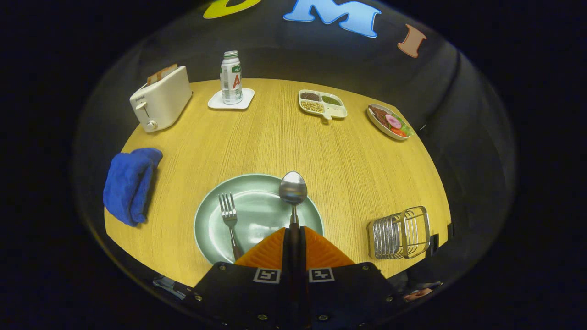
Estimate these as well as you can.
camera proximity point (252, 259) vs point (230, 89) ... Point (252, 259).
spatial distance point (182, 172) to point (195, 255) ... 187 mm.
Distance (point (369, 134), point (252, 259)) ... 472 mm.
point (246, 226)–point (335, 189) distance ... 186 mm.
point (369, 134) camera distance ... 422 mm.
